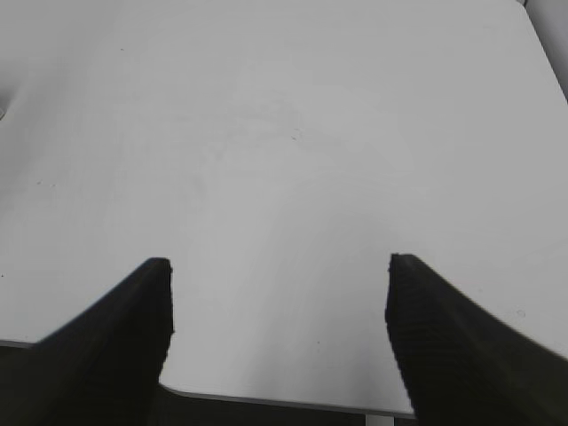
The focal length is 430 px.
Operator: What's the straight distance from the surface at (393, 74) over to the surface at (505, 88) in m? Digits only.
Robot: 0.136
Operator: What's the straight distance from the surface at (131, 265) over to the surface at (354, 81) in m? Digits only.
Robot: 0.340
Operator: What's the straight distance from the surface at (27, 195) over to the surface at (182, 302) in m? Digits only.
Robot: 0.197
